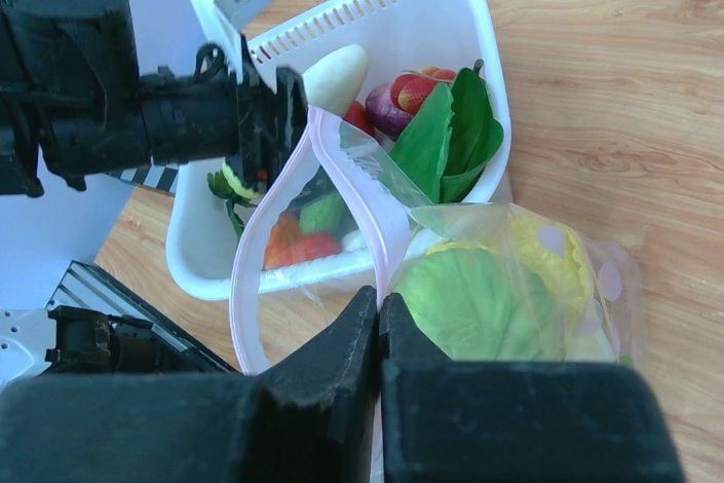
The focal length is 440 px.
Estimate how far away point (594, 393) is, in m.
0.03
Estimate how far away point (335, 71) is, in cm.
44.3
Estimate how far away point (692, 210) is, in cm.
37.8
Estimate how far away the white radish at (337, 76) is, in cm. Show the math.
Real span ~ 5.4 cm
Endpoints: (312, 66), (361, 86)
Apparent span = sqrt((361 - 312)**2 + (86 - 66)**2) = 53 px
Distance from the camera = focal length * real span / apparent span = 440 * 5.4 / 53 = 44.8 cm
